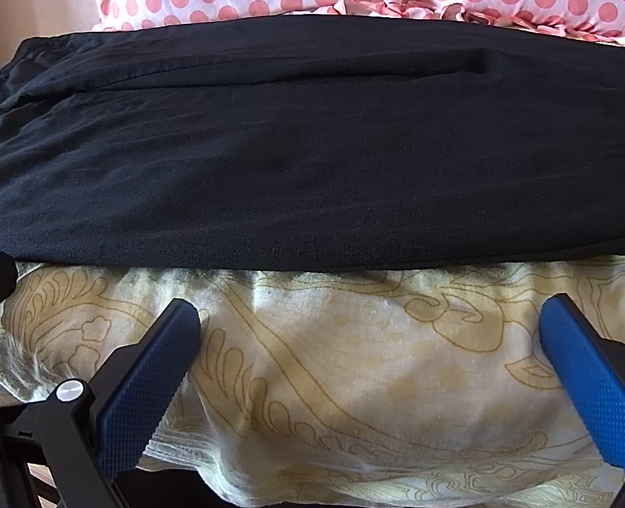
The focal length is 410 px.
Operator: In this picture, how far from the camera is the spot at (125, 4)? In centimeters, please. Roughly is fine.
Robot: 47
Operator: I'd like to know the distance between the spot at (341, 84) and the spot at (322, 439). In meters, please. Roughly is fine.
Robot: 0.21
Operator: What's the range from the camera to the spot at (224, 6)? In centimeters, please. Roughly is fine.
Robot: 45
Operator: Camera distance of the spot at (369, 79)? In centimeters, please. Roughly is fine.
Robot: 24
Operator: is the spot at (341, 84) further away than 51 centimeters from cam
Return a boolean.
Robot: false
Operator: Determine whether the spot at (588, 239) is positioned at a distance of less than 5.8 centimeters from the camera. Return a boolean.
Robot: false
